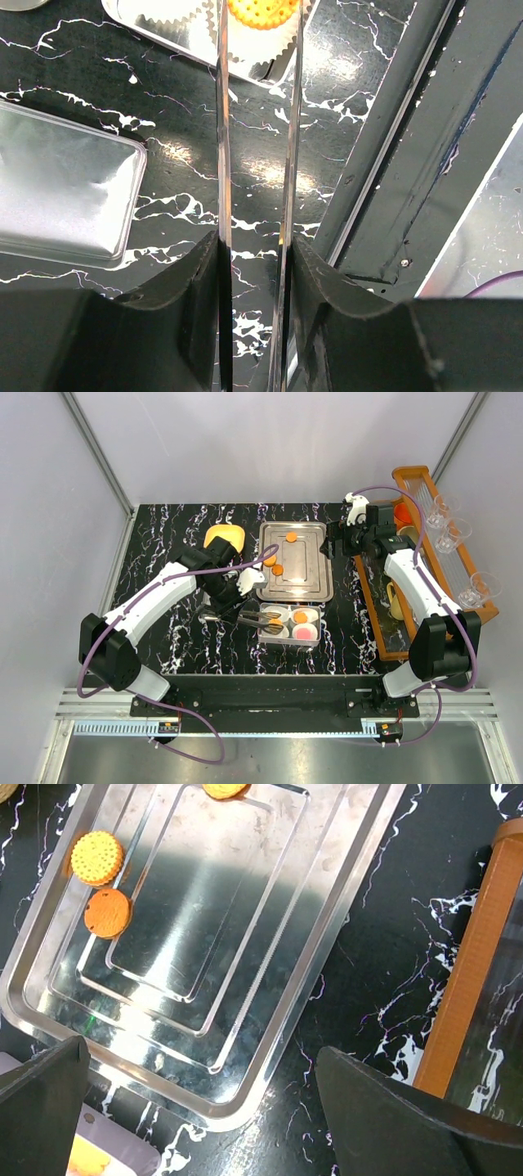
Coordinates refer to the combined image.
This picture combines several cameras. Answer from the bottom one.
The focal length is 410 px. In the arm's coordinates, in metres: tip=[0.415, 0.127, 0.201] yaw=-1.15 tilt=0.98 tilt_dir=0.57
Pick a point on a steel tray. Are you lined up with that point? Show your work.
Steel tray: pixel (209, 925)
Spot straight below the gripper: (250, 1046)
Gap right in the image ≈ -0.032 m
Gap up in the image ≈ 0.102 m
Image right, in the arm's axes = (cos(yaw), sin(yaw)) = (cos(-1.15), sin(-1.15)) = (0.408, -0.913)
Image up, in the arm's axes = (-sin(yaw), cos(yaw)) = (0.913, 0.408)
Move = gap right · image right + gap up · image up = -0.032 · (0.408, -0.913) + 0.102 · (0.913, 0.408) = (0.080, 0.071) m
Goal = tip + move = (0.415, 0.127) + (0.080, 0.071) = (0.495, 0.198) m
Distance to move = √(0.080² + 0.071²) = 0.107 m
Lined up (within 0.02 m)? 0.107 ≥ 0.02, so no
